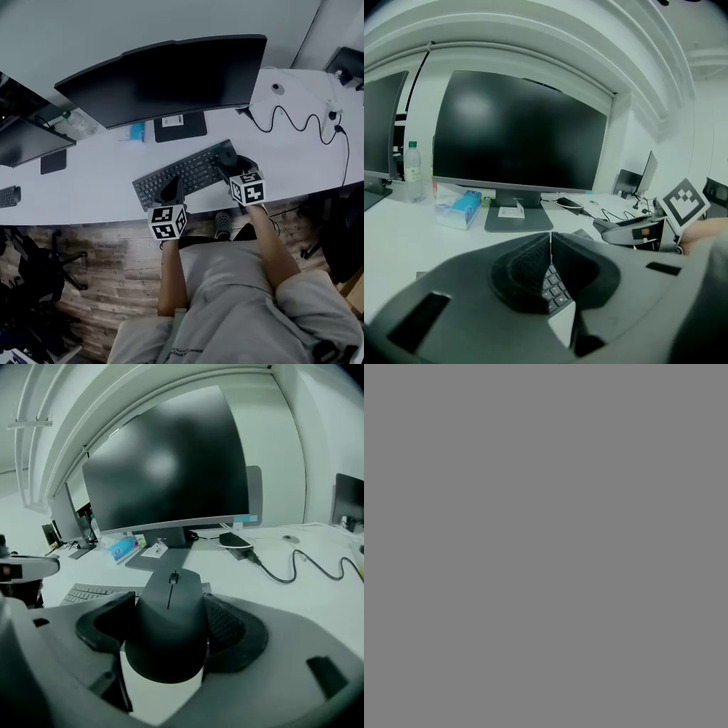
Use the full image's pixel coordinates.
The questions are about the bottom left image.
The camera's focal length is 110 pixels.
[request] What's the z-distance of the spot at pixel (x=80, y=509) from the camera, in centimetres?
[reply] 113.9 centimetres
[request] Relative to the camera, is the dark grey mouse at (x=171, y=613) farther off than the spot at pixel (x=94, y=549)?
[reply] no
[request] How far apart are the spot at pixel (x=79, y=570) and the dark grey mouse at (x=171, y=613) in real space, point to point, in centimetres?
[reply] 57.2 centimetres
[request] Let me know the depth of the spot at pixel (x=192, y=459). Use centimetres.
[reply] 18.5 centimetres
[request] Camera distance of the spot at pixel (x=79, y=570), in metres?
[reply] 0.380 metres
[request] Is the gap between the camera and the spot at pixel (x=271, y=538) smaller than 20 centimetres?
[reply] no
